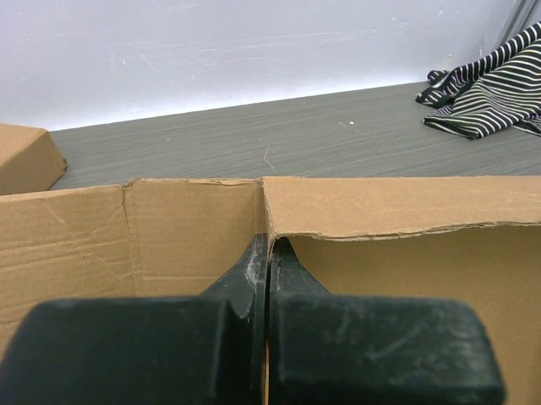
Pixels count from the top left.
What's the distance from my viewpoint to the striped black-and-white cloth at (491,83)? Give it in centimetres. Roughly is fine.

About 55 centimetres from the camera.

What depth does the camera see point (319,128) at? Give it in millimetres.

512 millimetres.

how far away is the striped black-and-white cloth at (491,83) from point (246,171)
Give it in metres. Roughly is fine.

About 0.45 metres.

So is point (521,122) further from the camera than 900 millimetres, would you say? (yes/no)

No

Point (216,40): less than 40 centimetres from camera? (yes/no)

No

